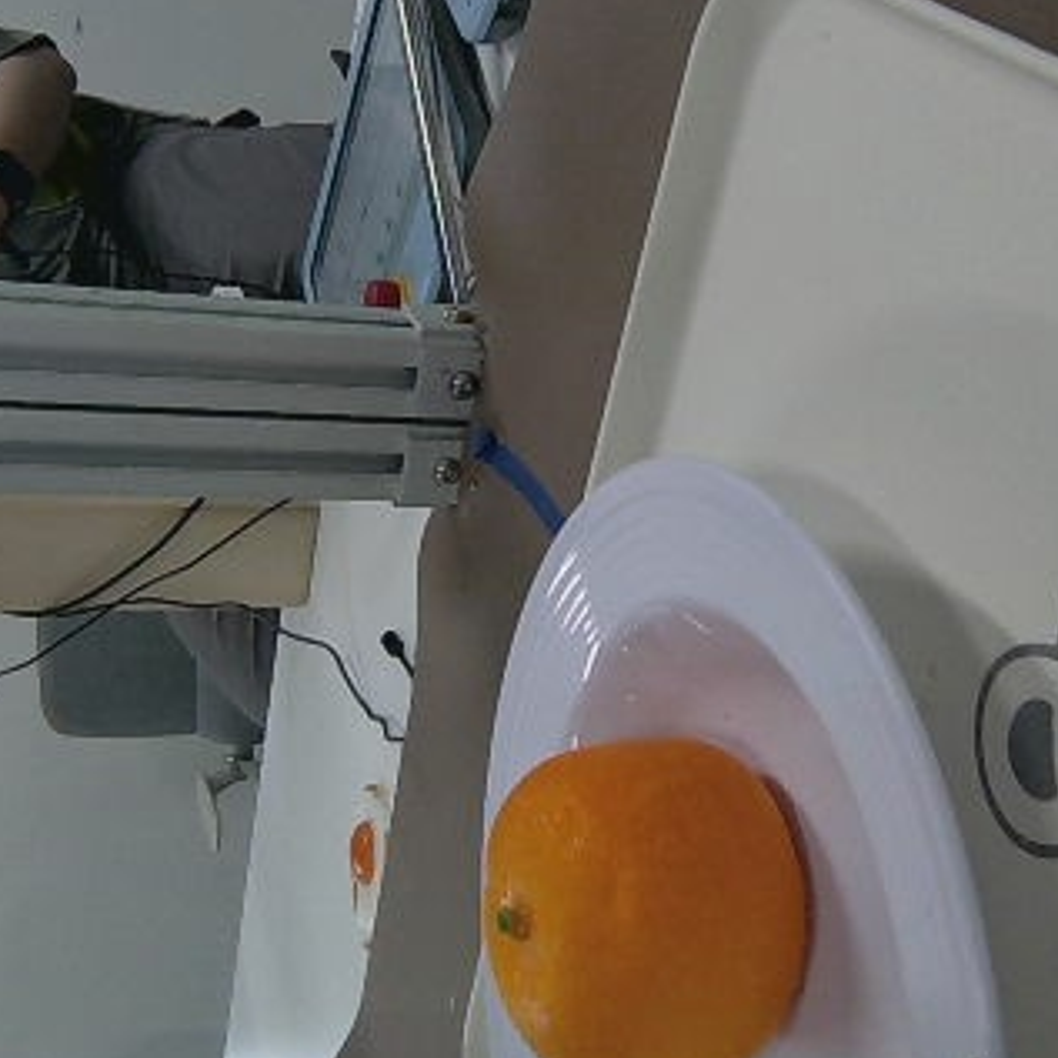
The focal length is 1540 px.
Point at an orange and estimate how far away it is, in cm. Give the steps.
Location: (642, 862)
Opposite edges: (484, 935), (806, 899)
Span in pixels = √((806 - 484)² + (935 - 899)²) = 324 px
Actual span ≈ 6.6 cm
Depth = focal length · actual span / span in pixels = 1540 · 6.6 / 324 = 31.4 cm
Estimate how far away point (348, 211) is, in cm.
106.1
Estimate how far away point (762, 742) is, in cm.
32.5
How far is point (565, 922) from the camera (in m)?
0.298
